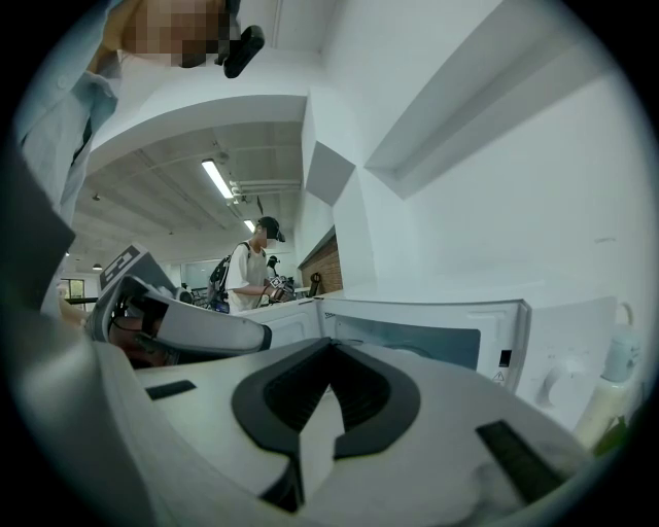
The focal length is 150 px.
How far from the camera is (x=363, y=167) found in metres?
0.554

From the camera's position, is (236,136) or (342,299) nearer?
(342,299)

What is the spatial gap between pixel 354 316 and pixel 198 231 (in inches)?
217.80

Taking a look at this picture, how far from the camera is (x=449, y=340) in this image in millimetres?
334

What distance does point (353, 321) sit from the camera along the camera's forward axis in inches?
15.39

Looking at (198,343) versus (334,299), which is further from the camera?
(334,299)

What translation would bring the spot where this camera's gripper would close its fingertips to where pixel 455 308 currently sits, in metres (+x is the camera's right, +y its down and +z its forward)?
(0.142, -0.001, 0.032)

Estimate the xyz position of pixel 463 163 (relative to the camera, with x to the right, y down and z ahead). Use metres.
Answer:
(0.367, -0.270, 0.311)

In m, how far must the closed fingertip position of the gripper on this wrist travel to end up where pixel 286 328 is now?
0.200

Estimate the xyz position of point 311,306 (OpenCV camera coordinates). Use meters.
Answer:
(-0.041, 0.095, 0.313)

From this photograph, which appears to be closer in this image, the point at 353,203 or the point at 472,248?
the point at 472,248

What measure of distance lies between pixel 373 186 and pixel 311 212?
4.505 feet

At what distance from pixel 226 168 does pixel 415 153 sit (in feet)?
9.382

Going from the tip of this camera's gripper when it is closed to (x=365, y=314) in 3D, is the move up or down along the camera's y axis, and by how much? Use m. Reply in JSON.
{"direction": "down", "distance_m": 0.033}

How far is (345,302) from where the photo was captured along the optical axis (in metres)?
0.267

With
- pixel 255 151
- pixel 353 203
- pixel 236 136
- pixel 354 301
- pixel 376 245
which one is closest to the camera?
pixel 354 301

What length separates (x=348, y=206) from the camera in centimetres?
67.5

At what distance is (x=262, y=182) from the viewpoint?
2.363 m

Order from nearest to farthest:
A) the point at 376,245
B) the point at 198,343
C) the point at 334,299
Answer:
the point at 198,343 → the point at 334,299 → the point at 376,245

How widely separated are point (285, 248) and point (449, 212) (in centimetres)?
429.2

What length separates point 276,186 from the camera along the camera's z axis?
8.311ft

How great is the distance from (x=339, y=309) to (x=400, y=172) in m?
0.596

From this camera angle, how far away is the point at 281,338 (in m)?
0.269

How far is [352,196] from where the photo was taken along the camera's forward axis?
0.624 m

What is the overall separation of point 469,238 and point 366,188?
380 millimetres

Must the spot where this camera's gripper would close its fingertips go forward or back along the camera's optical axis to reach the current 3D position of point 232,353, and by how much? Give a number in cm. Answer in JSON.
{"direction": "back", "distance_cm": 3.9}

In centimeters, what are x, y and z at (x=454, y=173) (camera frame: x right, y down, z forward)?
(35.9, -25.3, 34.8)
